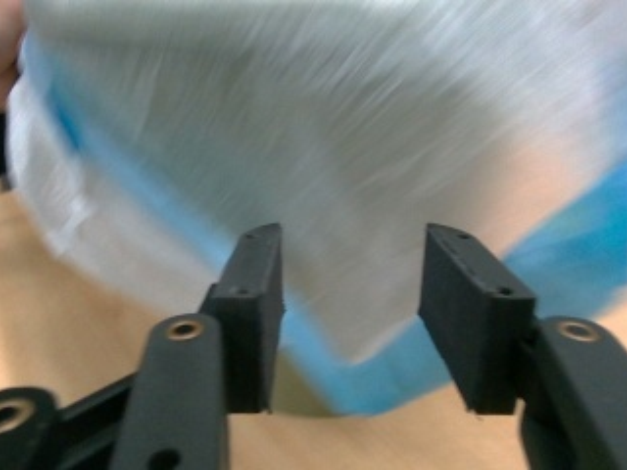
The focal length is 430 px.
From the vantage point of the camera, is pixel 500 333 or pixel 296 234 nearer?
pixel 500 333

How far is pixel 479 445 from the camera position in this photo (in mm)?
209

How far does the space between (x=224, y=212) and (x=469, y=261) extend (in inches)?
3.95

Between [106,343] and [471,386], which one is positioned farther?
[106,343]

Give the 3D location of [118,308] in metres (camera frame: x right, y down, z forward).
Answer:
(-0.135, 0.051, 0.297)

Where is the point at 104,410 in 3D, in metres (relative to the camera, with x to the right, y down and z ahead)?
(-0.030, 0.026, 0.062)

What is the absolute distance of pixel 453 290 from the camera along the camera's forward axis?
88 mm

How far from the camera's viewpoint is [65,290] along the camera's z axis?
315 millimetres

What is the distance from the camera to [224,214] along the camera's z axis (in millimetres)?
162

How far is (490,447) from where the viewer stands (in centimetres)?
20.7

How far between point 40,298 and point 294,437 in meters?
0.219

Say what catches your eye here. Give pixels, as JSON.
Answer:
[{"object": "blue hem", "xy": [373, 376]}]

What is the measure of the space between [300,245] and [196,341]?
97 mm

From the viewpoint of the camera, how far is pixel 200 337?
0.219 feet

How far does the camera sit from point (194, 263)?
0.562 feet

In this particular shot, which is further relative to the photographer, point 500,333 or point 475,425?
point 475,425

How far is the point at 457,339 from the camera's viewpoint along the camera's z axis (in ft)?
0.281

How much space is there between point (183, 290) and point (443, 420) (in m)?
0.148
